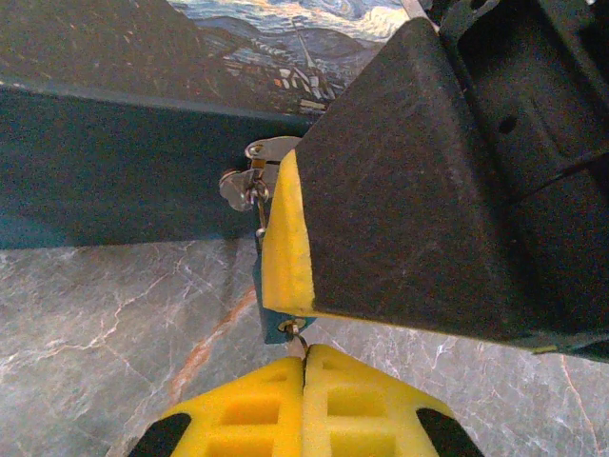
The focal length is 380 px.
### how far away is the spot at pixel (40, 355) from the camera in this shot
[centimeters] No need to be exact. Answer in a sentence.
The spot at pixel (40, 355) lies at roughly 11 centimeters from the camera.

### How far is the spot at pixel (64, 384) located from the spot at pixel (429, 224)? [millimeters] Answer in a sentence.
Going straight from the spot at pixel (64, 384) to the spot at pixel (429, 224) covers 117 millimeters.

